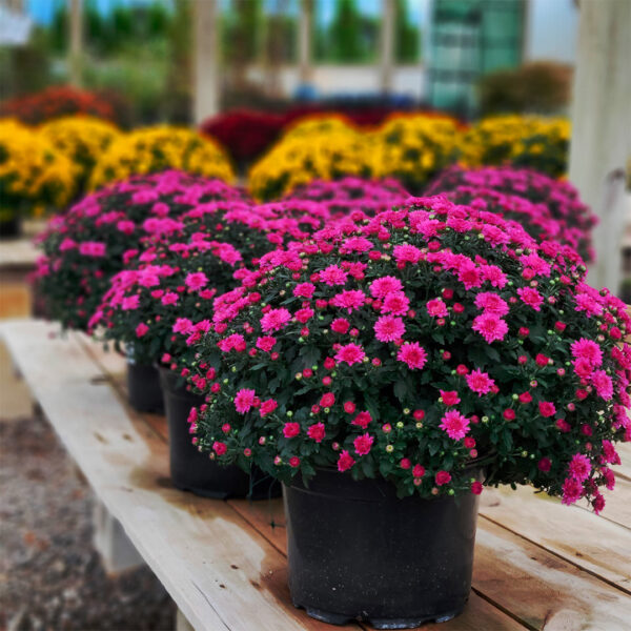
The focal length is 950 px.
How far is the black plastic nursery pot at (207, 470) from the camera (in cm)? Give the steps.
Opposite edges: (160, 367), (277, 496)
True size ~ 38.8 cm
Apparent size = sqrt((277 - 160)**2 + (496 - 367)**2) = 174 px
Depth = focal length * true size / apparent size = 950 * 38.8 / 174 = 211.8 cm
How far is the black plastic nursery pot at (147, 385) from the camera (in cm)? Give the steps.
Opposite edges: (141, 362), (146, 413)
True size ~ 14.7 cm
Apparent size = sqrt((146 - 141)**2 + (413 - 362)**2) = 51 px
Depth = focal length * true size / apparent size = 950 * 14.7 / 51 = 273.8 cm
